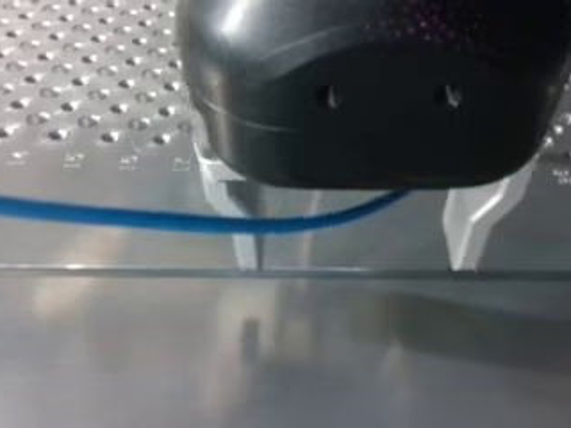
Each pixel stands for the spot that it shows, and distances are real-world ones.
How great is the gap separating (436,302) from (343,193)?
5.8 cm

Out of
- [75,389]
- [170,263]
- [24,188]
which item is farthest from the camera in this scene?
[24,188]

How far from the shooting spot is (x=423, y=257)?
18.8 cm

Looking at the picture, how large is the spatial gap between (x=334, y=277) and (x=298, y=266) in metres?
0.012

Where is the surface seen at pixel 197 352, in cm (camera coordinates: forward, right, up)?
(15.5, -2.5, -3.9)

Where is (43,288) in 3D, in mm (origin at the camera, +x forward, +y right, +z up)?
(168, -73, -22)

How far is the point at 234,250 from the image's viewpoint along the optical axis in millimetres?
182

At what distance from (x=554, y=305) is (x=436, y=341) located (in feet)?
0.151

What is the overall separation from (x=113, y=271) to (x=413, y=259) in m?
0.100

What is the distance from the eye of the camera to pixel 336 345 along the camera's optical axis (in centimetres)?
15.9

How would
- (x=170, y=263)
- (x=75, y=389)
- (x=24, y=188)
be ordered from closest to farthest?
(x=75, y=389) < (x=170, y=263) < (x=24, y=188)

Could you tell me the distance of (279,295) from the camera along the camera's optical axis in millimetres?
171

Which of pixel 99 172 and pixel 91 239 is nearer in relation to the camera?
pixel 91 239

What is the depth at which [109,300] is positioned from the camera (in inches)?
6.55

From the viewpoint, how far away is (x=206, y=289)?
0.171 m

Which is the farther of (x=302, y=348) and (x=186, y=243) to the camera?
(x=186, y=243)

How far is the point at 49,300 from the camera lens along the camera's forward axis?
16.5 cm

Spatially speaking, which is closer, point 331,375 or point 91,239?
point 331,375

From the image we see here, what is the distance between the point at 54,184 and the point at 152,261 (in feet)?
0.174

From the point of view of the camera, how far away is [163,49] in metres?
0.279

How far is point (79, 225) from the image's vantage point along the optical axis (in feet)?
0.616

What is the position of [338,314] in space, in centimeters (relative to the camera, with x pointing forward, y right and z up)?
(16.7, 1.6, -3.1)

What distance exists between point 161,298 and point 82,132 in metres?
0.092
